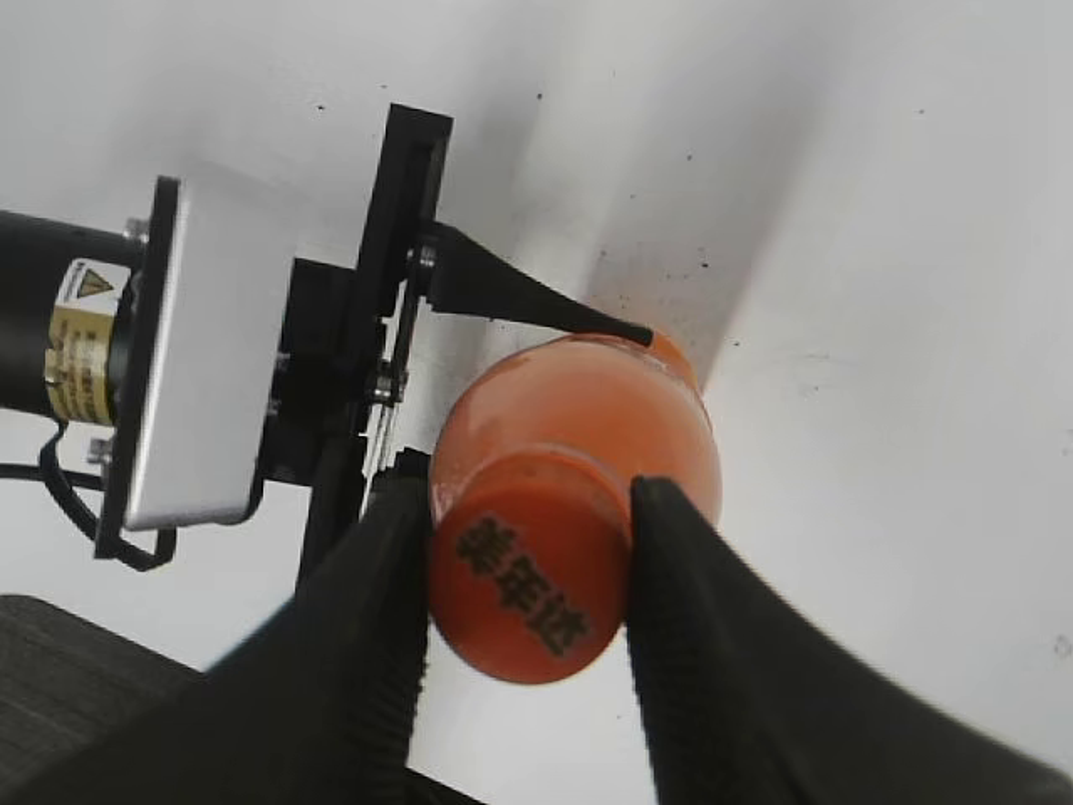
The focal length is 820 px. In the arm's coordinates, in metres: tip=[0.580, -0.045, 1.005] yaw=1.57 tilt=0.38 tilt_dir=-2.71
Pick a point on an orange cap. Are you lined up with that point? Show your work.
Orange cap: at (528, 579)
Going straight down, the gripper lands at: (532, 544)
Gap right in the picture ≈ 0.001 m
Gap up in the picture ≈ -0.002 m
Picture right, in the arm's axes = (cos(yaw), sin(yaw)) = (cos(1.57), sin(1.57)) = (0.001, 1.000)
Picture up, in the arm's axes = (-sin(yaw), cos(yaw)) = (-1.000, 0.001)
Move = gap right · picture right + gap up · picture up = 0.001 · (0.001, 1.000) + (-0.002) · (-1.000, 0.001) = (0.002, 0.001) m
New position = tip + move = (0.580, -0.045) + (0.002, 0.001) = (0.582, -0.044) m
Distance to move = √(0.002² + 0.001²) = 0.002 m
Lined up (within 0.02 m)? 0.002 < 0.02, so yes
